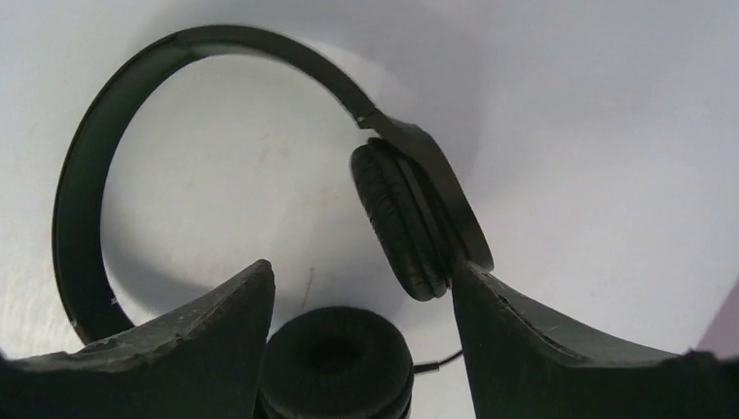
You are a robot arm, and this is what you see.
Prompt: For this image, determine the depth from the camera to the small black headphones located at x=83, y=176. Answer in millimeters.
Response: The small black headphones located at x=83, y=176 sits about 180 millimeters away.

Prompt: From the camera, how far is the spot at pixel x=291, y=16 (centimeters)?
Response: Looks like 17.8 centimeters.

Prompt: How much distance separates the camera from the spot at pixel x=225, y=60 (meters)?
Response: Around 0.179 meters.

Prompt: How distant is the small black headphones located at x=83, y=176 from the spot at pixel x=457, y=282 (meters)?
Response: Close to 0.164 meters.

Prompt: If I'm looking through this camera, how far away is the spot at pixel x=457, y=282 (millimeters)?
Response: Its depth is about 133 millimeters.

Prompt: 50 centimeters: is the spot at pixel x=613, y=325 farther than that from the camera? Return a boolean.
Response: false

